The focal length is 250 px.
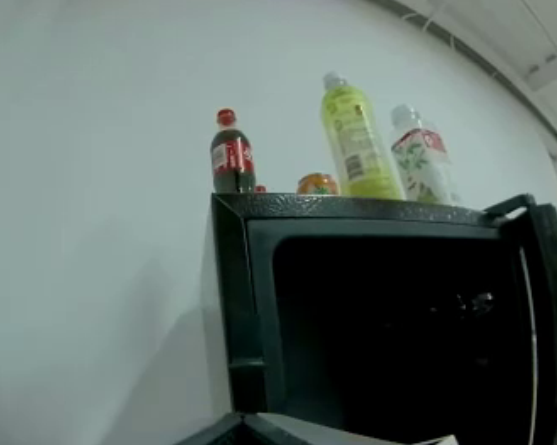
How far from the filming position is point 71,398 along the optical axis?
0.33 metres

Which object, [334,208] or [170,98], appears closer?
[334,208]

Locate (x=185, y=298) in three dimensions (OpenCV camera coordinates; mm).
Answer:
(-196, 156, 497)

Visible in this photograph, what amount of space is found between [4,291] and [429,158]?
0.80 meters

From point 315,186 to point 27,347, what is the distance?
0.64 metres

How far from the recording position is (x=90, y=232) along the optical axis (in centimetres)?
47.4

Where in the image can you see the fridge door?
[540,327]

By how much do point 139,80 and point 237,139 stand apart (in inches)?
20.68

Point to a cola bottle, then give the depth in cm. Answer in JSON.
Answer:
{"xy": [231, 156], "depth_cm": 36.0}

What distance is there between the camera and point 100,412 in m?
0.34

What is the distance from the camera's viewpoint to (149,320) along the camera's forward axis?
45.4cm

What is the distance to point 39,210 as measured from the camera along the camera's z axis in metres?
0.45

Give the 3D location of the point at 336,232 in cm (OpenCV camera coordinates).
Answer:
(4.1, 0.7, 18.6)

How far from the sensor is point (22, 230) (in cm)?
41.4

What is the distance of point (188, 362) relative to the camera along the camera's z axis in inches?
17.64

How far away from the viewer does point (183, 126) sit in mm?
652

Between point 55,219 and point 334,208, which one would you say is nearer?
point 334,208

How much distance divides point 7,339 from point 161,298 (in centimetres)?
36.0

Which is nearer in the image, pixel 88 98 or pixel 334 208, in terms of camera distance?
pixel 334 208

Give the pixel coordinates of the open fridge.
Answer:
(402,354)
